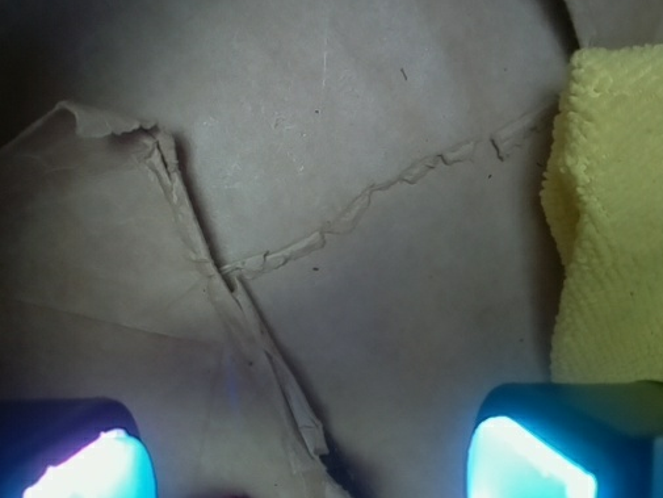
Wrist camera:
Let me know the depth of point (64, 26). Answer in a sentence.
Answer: That's 3.8 inches.
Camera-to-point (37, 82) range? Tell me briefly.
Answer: About 3.9 inches.
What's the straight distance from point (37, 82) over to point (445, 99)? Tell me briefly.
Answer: Around 4.0 inches.
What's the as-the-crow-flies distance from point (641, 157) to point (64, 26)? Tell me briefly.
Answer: Just about 5.1 inches.
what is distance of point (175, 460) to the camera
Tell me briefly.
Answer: About 4.7 inches from the camera.
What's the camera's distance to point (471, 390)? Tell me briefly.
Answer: 4.8 inches.
